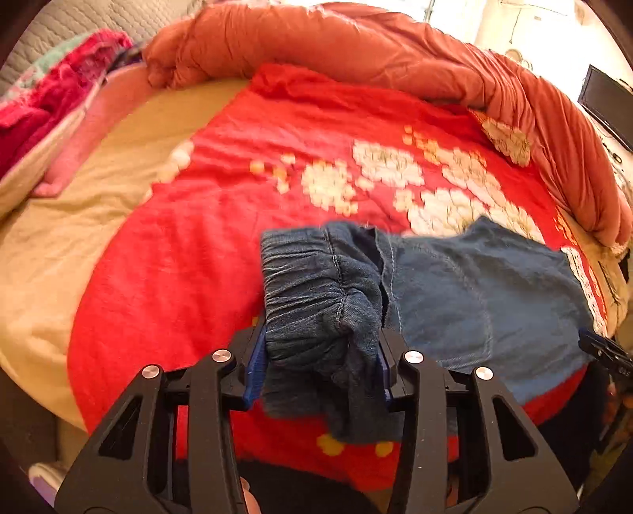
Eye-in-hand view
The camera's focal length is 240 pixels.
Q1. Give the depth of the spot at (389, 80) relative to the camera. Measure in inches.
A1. 17.8

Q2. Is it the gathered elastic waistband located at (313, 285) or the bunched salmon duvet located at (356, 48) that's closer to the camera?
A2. gathered elastic waistband

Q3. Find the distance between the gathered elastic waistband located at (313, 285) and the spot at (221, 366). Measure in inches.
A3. 2.4

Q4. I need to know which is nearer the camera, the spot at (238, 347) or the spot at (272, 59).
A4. spot at (238, 347)

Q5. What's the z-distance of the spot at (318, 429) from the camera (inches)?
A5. 4.7

